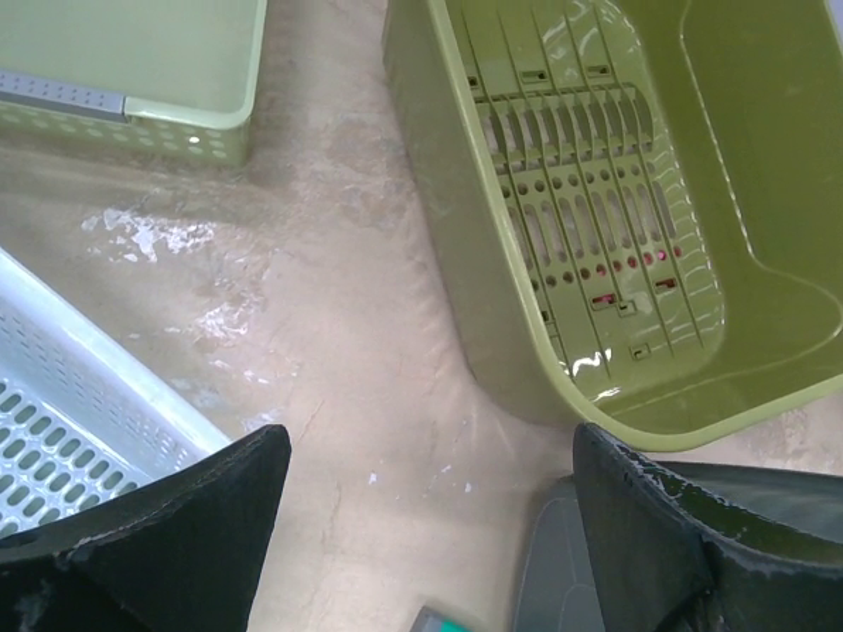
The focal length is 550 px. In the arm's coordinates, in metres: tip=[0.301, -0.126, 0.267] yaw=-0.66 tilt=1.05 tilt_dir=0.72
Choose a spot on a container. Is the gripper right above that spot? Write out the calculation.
Container: at (665, 222)
Spot straight below the gripper: (333, 443)
Gap right in the image ≈ 0.269 m
Gap up in the image ≈ 0.186 m
Image right, in the arm's axes = (cos(yaw), sin(yaw)) = (cos(-0.66), sin(-0.66)) = (0.790, -0.613)
Image up, in the arm's axes = (-sin(yaw), cos(yaw)) = (0.613, 0.790)
Move = gap right × image right + gap up × image up = 0.269 × (0.790, -0.613) + 0.186 × (0.613, 0.790) = (0.327, -0.018) m
Target = tip + move = (0.301, -0.126) + (0.327, -0.018) = (0.628, -0.144) m
Distance to move = √(0.327² + (-0.018)²) = 0.327 m
Lined up (within 0.02 m)? 0.327 ≥ 0.02, so no
